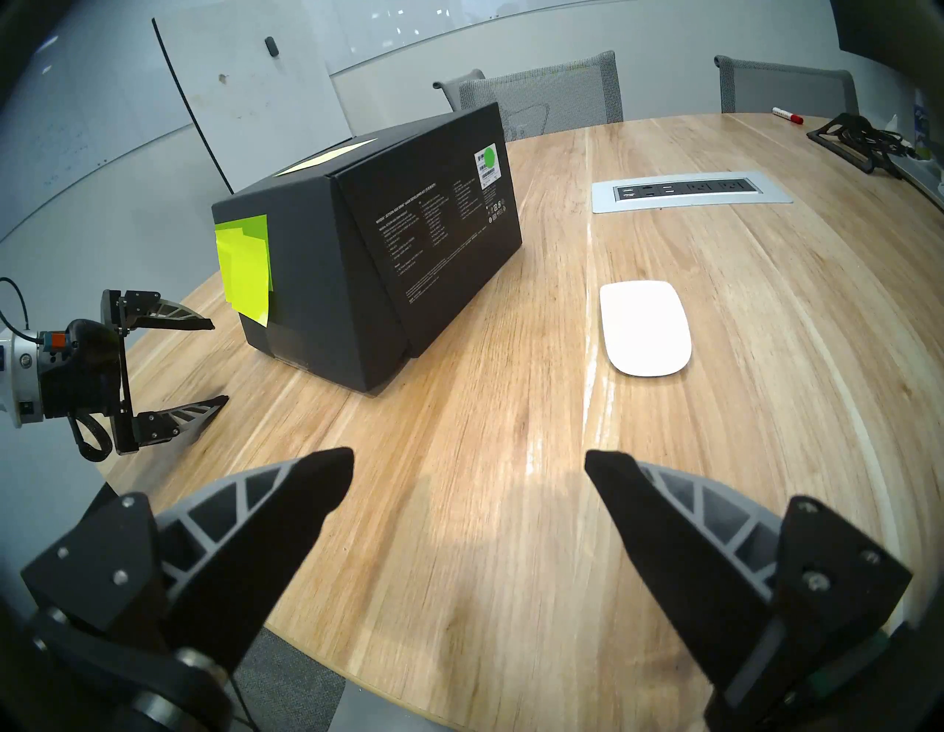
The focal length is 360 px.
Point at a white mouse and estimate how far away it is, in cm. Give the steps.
Position in the image: (647, 336)
Endpoints: (603, 333), (687, 323)
Apparent size = √((687 − 603)² + (333 − 323)²) = 85 px
Real size ≈ 6.0 cm
Distance = focal length × real size ÷ apparent size = 360 × 6.0 ÷ 85 = 25.4 cm
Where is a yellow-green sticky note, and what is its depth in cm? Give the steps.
Position in the image: (240, 240)
Endpoints: (240, 219), (251, 318)
Apparent size = √((251 − 240)² + (318 − 219)²) = 100 px
Real size ≈ 9.0 cm
Distance = focal length × real size ÷ apparent size = 360 × 9.0 ÷ 100 = 32.4 cm
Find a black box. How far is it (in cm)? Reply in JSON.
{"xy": [388, 235], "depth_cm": 25.4}
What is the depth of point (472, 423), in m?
0.239
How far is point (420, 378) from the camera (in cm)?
28.8
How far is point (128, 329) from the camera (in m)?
0.280
